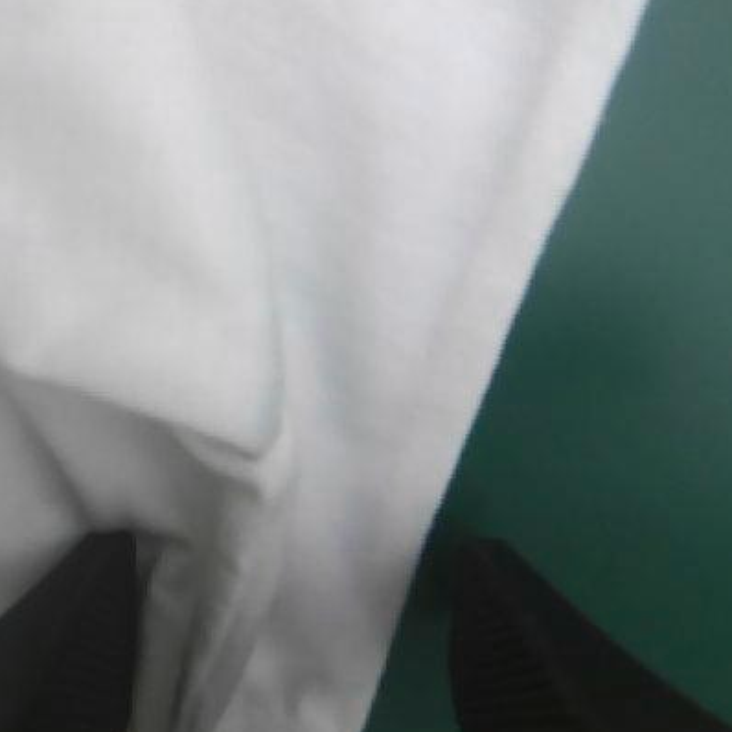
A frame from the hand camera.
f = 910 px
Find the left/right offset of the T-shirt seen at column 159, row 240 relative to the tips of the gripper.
left 16 mm
